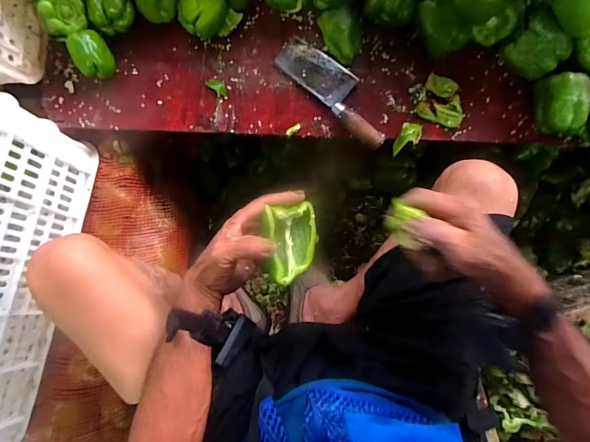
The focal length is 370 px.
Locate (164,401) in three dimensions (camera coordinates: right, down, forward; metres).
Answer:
(-0.134, 0.185, 0.373)

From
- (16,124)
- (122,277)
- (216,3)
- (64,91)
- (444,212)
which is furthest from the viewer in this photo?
(64,91)

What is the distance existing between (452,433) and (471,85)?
19.29 inches

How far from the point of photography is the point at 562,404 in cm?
36.4

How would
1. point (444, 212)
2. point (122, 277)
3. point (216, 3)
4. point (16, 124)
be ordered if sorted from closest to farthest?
point (444, 212) → point (122, 277) → point (16, 124) → point (216, 3)

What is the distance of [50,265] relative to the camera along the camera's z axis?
0.367 metres

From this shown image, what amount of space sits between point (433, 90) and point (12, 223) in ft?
2.127

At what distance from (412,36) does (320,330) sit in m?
0.478

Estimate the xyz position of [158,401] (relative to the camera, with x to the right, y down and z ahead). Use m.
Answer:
(-0.140, 0.185, 0.372)

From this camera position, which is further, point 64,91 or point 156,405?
point 64,91

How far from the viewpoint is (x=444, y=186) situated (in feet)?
1.689

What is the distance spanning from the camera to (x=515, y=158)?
73.1 centimetres

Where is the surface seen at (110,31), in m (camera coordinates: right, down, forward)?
(-0.295, -0.304, 0.581)

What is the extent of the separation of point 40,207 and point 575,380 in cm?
68.6

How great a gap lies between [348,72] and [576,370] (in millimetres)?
471

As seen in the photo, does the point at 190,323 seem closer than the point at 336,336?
Yes

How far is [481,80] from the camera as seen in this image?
0.586 meters

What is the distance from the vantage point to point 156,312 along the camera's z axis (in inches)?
16.90

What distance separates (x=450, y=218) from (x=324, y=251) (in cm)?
48.4

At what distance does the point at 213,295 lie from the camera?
42.4cm

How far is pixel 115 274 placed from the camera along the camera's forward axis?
1.315ft

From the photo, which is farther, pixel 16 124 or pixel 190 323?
pixel 16 124

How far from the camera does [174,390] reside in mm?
380
